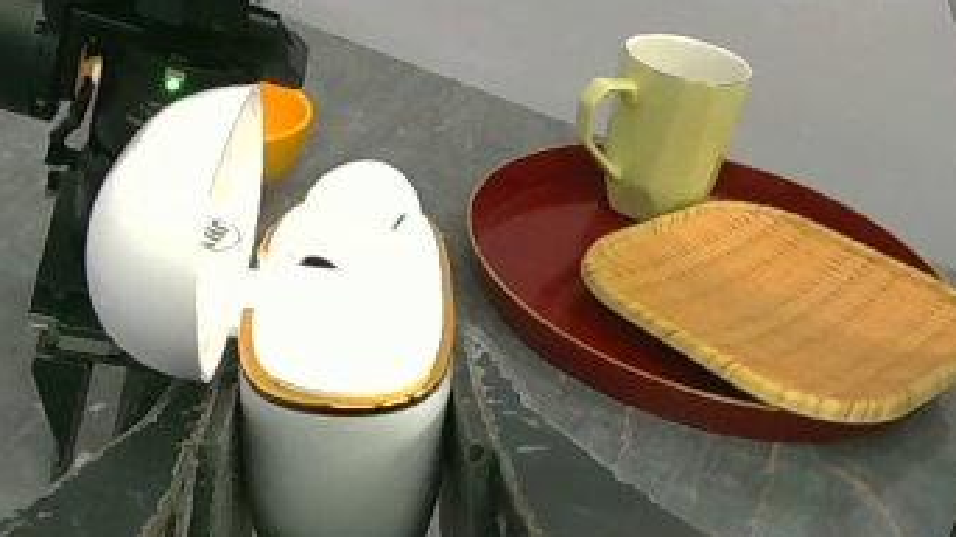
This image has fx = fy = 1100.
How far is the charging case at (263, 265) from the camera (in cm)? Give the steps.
Real size: about 5.1 cm
Edges: (154, 116), (435, 499)
Size in pixels = sqrt((435 - 154)^2 + (499 - 116)^2) = 475 px
Depth = focal length * real size / size in pixels = 1100 * 5.1 / 475 = 11.8 cm
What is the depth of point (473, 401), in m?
0.117
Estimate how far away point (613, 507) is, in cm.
8.9
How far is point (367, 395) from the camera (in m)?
0.106
